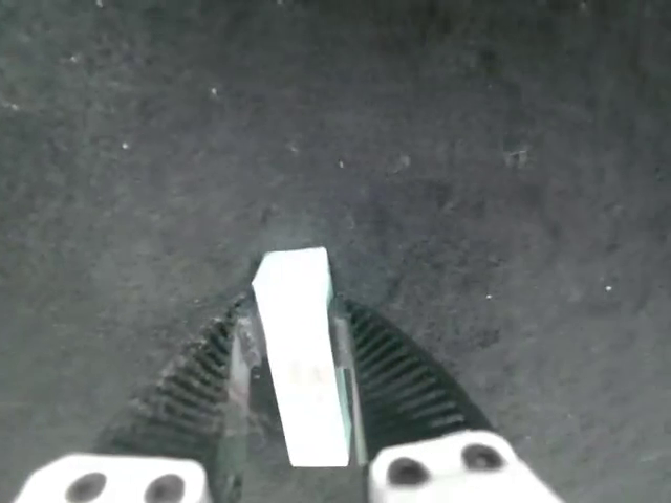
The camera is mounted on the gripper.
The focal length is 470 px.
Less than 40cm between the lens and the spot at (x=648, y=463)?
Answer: Yep.
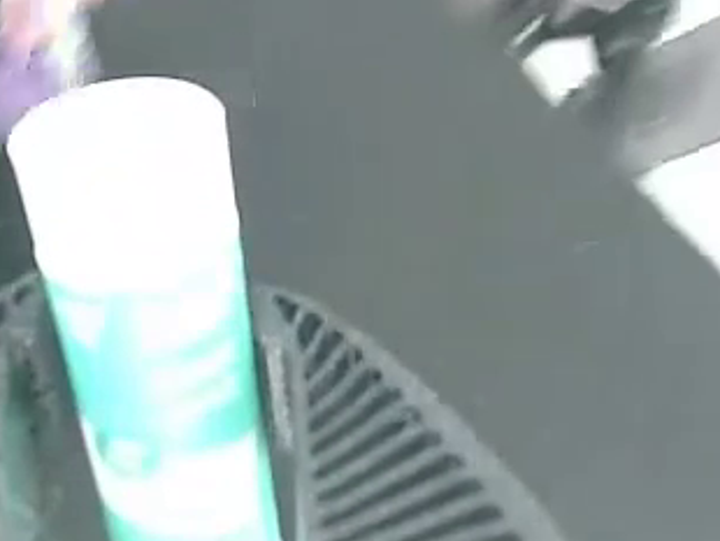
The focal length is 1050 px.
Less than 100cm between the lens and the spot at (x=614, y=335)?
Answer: Yep.
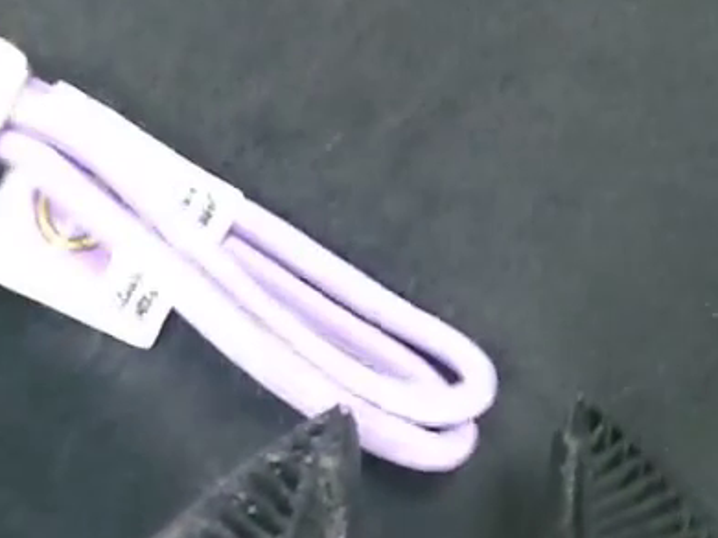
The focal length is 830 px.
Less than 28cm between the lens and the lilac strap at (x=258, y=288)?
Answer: Yep.
